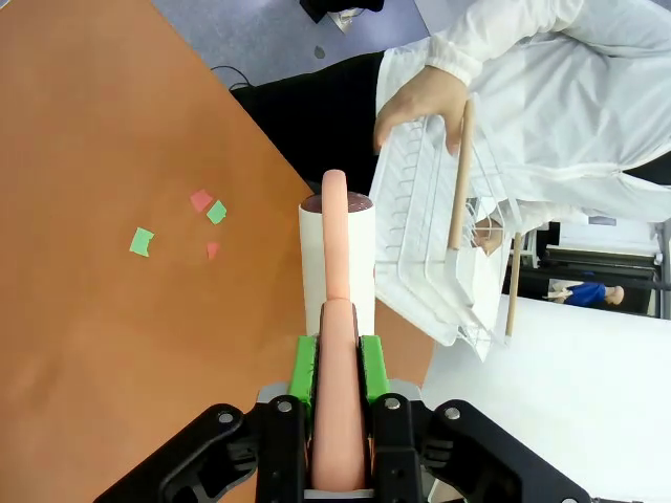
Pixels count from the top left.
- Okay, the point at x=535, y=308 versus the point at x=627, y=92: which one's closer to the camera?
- the point at x=627, y=92
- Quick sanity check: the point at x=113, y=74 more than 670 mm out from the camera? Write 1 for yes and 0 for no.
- 0
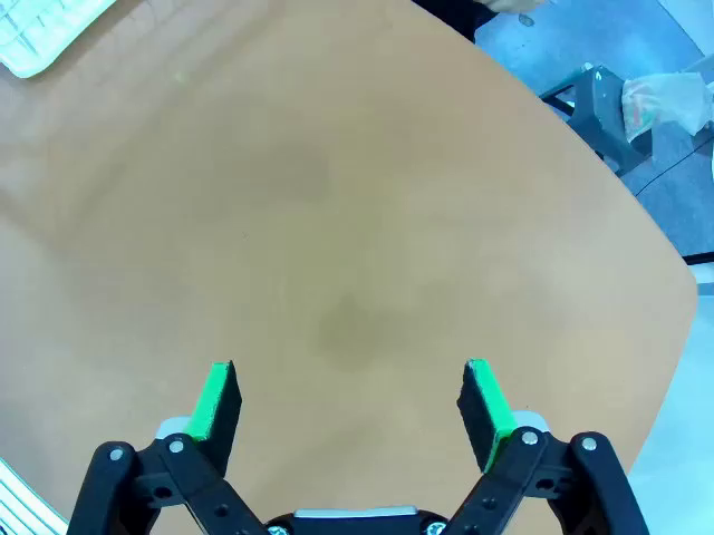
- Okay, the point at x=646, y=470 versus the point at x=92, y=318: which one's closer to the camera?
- the point at x=92, y=318
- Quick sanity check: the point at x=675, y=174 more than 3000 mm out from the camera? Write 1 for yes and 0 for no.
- 0
